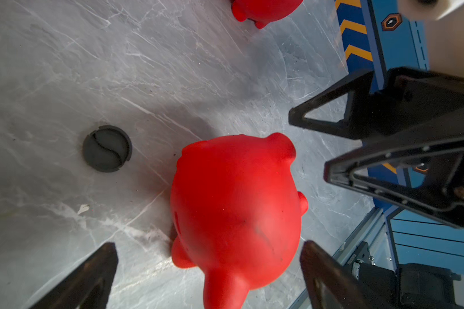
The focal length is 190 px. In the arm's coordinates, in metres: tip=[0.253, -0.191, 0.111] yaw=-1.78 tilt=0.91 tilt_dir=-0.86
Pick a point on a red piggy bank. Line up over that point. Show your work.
Red piggy bank: at (238, 205)
Going straight down, the gripper lands at: (143, 223)
Gap right in the image: about 0.025 m
Gap up in the image: about 0.020 m
Image right, in the arm's axes = (cos(yaw), sin(yaw)) = (cos(-1.78), sin(-1.78)) = (-0.208, -0.978)
Image up, in the arm's axes = (-sin(yaw), cos(yaw)) = (0.978, -0.208)
Move = gap right * image right + gap up * image up = 0.025 * (-0.208, -0.978) + 0.020 * (0.978, -0.208) = (0.014, -0.029) m
Target = tip + move = (0.253, -0.191) + (0.014, -0.029) = (0.267, -0.220) m
Distance to move = sqrt(0.014^2 + (-0.029)^2) = 0.032 m
Lined up before moving (within 0.02 m)? 0.032 >= 0.02, so no
